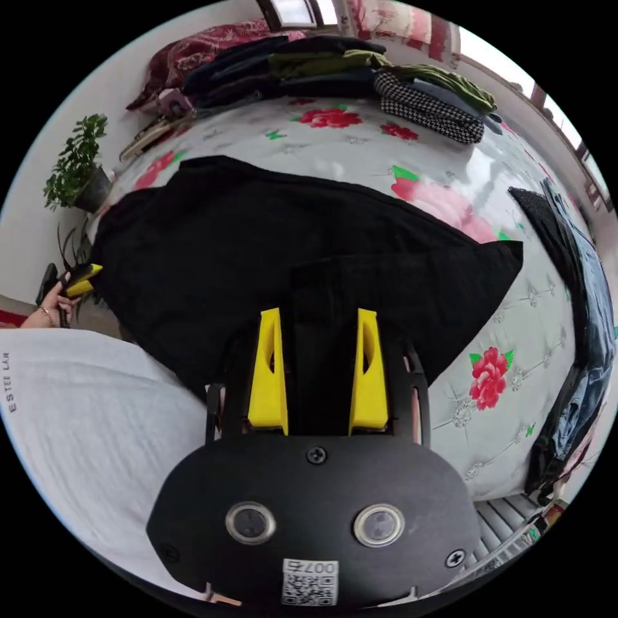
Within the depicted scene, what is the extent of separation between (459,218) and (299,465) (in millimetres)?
318

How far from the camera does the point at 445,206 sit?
19.0 cm

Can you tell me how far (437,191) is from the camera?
0.196 m

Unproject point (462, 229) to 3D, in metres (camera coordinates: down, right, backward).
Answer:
(-0.120, 0.213, -0.182)

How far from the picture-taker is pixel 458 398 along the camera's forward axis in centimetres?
15.0

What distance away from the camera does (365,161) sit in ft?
0.720

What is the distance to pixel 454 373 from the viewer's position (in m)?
0.156

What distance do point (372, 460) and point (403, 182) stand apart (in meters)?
0.315

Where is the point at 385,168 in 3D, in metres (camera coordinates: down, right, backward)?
(-0.230, 0.117, -0.213)

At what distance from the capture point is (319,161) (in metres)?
0.229

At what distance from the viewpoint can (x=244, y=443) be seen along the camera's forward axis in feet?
0.153

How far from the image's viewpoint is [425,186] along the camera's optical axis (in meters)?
0.200

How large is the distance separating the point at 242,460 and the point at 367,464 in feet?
0.122

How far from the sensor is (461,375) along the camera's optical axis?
0.154m

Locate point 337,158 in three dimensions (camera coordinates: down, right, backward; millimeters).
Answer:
(-254, 43, -227)
